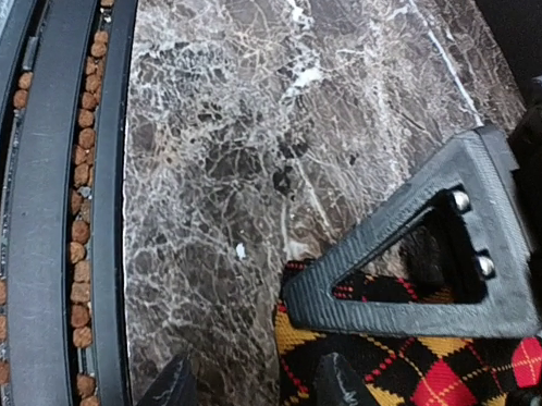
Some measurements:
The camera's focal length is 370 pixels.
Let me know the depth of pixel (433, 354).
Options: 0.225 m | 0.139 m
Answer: 0.139 m
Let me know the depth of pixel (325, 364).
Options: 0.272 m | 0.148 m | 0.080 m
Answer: 0.080 m
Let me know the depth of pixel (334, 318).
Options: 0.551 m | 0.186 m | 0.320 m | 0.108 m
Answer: 0.108 m
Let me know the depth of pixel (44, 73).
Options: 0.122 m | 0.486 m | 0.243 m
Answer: 0.122 m
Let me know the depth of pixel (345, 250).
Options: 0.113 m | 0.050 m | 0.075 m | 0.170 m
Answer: 0.113 m
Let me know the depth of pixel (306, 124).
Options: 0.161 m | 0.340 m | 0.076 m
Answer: 0.161 m
